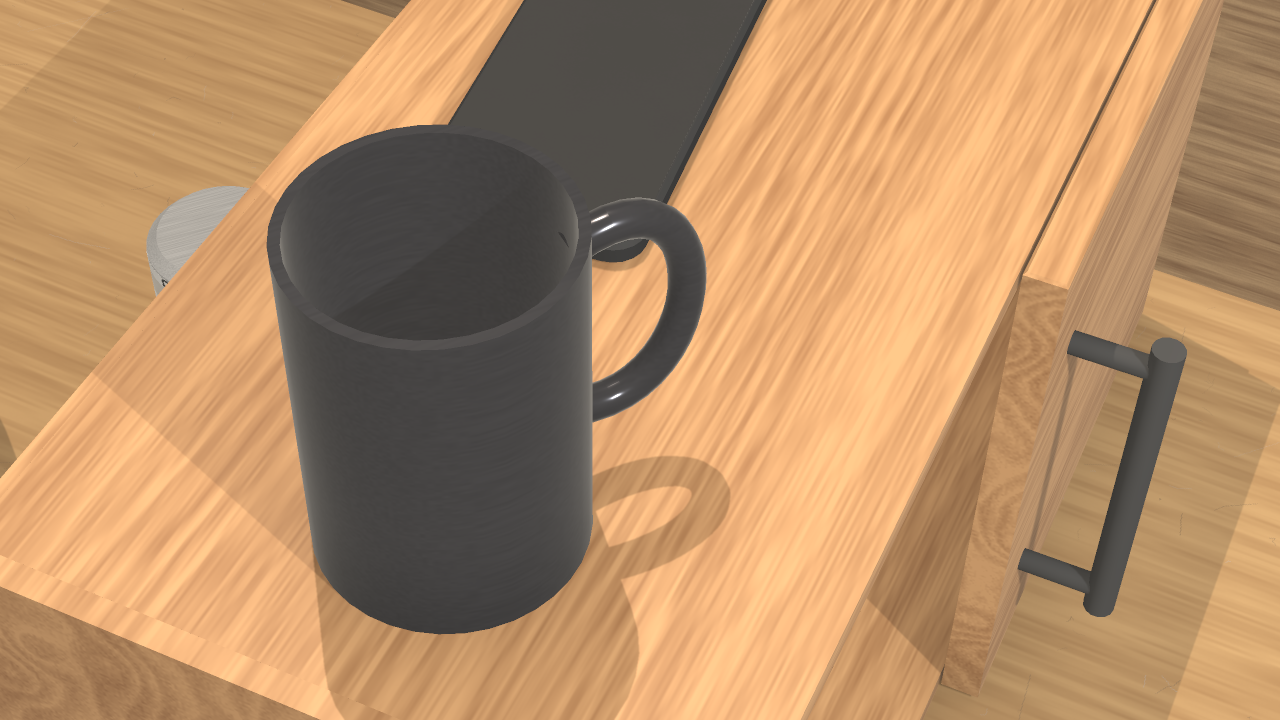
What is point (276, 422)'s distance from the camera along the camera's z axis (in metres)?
0.605

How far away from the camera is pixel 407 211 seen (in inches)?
21.50

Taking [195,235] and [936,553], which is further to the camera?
[936,553]

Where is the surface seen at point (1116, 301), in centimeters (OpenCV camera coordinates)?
(17.3, -2.1, 80.3)

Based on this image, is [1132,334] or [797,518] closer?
[797,518]

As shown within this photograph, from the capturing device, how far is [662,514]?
0.585 meters

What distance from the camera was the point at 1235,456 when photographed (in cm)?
88.3

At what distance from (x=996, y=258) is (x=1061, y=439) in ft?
0.475

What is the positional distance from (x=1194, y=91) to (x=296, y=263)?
42.0 centimetres

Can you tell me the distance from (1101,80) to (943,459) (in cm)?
20.8

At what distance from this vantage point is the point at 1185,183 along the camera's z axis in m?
1.111

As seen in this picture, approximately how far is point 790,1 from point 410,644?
28.2 centimetres

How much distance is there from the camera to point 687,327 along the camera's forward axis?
56.8 cm

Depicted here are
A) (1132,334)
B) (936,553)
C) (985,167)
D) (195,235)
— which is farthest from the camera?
(1132,334)

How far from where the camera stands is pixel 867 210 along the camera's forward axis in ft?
2.183

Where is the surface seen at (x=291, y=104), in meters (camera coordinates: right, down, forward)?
(-0.161, -0.118, 1.020)

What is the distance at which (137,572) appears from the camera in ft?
1.869
